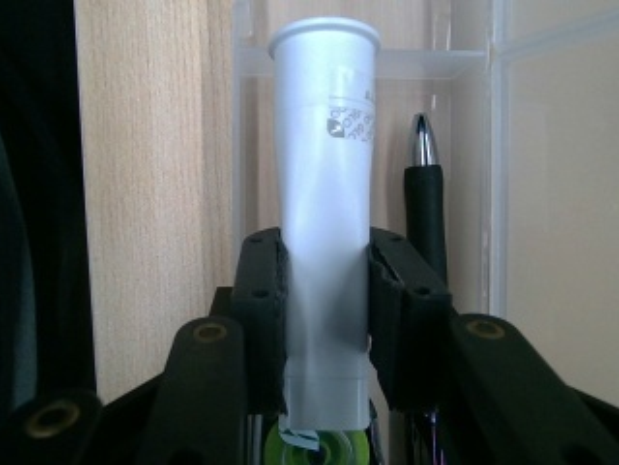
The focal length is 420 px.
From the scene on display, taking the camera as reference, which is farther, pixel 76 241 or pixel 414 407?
pixel 76 241

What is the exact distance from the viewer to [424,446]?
0.119 m

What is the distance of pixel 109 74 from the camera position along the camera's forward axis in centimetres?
12.6

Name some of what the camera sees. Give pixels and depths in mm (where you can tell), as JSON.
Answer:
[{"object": "white tube", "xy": [325, 194], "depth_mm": 82}, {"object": "clear plastic organizer tray", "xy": [465, 64]}, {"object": "black pen", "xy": [422, 204], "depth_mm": 127}]

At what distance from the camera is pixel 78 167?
18.8 centimetres

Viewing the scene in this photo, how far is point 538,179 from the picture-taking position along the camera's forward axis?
141mm

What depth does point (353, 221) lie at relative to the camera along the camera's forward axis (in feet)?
0.277

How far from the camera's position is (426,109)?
0.449ft

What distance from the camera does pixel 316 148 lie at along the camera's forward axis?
82 mm

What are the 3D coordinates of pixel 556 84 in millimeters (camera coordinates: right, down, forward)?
(80, -48, 141)

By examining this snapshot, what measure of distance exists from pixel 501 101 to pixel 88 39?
0.132 metres

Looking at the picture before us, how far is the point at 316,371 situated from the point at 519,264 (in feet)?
0.293

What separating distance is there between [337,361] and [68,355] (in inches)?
5.87

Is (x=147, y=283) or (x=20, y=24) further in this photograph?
(x=20, y=24)

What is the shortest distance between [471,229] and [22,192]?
0.185 m

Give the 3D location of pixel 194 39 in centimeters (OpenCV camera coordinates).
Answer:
(-3.6, -6.0, 12.8)

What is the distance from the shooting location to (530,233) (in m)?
0.142

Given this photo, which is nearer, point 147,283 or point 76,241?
point 147,283
